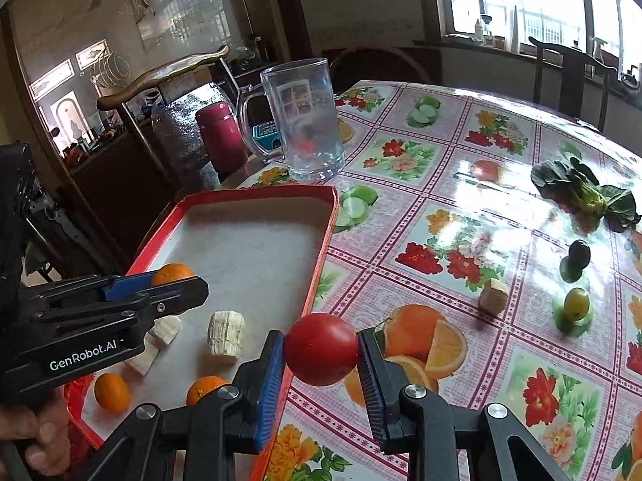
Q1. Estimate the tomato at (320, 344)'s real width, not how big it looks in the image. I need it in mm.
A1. about 31 millimeters

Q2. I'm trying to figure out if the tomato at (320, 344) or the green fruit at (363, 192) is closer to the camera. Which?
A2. the tomato

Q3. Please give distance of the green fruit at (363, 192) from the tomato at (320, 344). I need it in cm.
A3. about 24.4 centimeters

